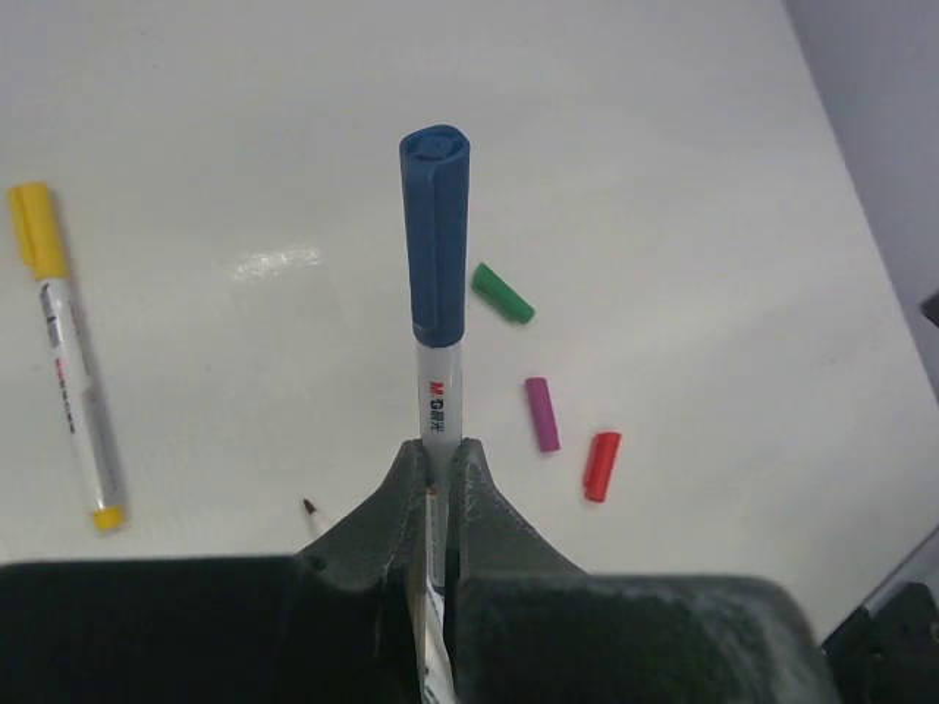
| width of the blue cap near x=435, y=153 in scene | 1 cm |
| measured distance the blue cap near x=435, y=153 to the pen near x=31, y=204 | 21 cm |
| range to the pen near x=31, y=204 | 22 cm |
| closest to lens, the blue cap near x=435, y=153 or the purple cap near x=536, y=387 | the blue cap |
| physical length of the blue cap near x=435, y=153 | 4 cm |
